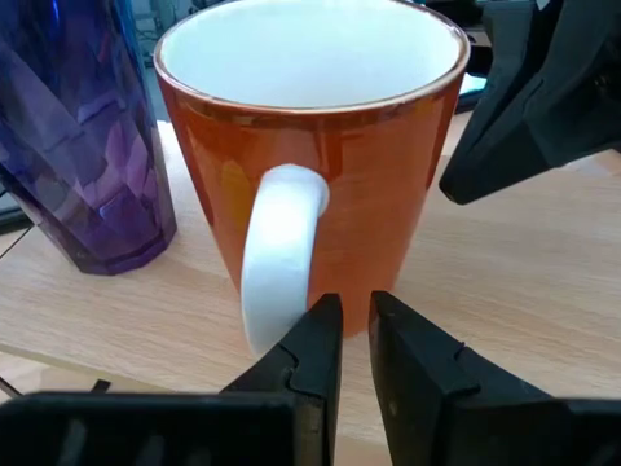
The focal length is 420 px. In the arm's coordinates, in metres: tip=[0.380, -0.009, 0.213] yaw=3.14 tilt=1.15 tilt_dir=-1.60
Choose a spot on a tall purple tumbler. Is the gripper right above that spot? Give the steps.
Tall purple tumbler: pixel (23, 65)
Spot straight below the gripper: (323, 424)
Gap right in the image: about -0.104 m
Gap up in the image: about 0.072 m
Image right, in the arm's axes = (cos(yaw), sin(yaw)) = (cos(3.14), sin(3.14)) = (-1.000, 0.002)
Image up, in the arm's axes = (-sin(yaw), cos(yaw)) = (-0.002, -1.000)
Move = gap right * image right + gap up * image up = -0.104 * (-1.000, 0.002) + 0.072 * (-0.002, -1.000) = (0.104, -0.072) m
New position = tip + move = (0.380, -0.009) + (0.104, -0.072) = (0.484, -0.081) m
Distance to move = sqrt(0.104^2 + (-0.072)^2) = 0.126 m
Lined up (within 0.02 m)? 0.126 >= 0.02, so no
